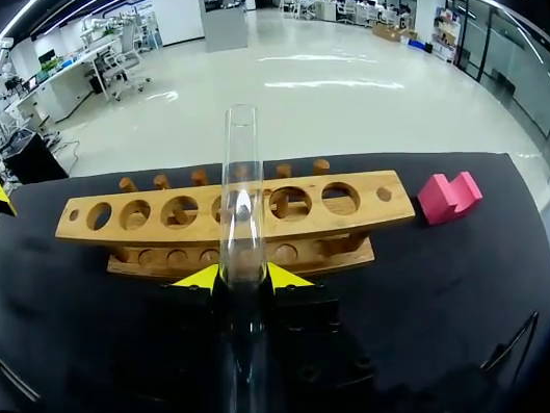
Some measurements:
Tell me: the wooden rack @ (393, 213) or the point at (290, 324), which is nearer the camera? point at (290, 324)
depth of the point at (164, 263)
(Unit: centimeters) 16.5
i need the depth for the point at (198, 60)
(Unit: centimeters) 255.1
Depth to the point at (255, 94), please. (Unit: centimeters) 188.0
